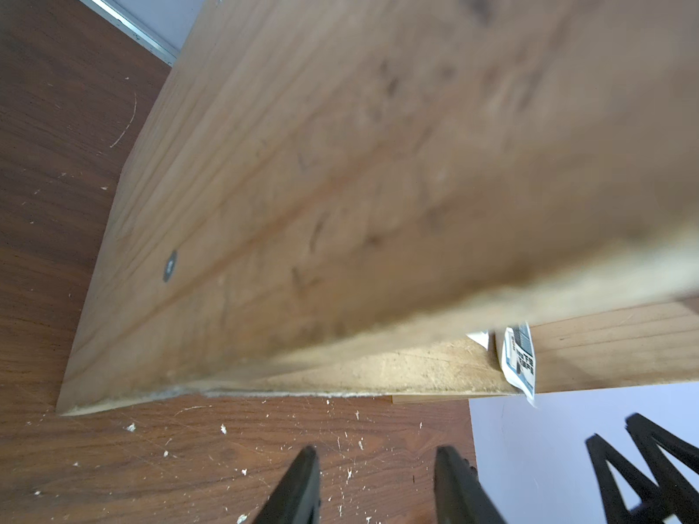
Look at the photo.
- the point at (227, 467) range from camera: 10.7 inches.
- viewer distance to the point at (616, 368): 10.8 inches.
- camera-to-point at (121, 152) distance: 11.9 inches.
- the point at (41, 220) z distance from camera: 9.6 inches.
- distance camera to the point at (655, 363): 10.0 inches.
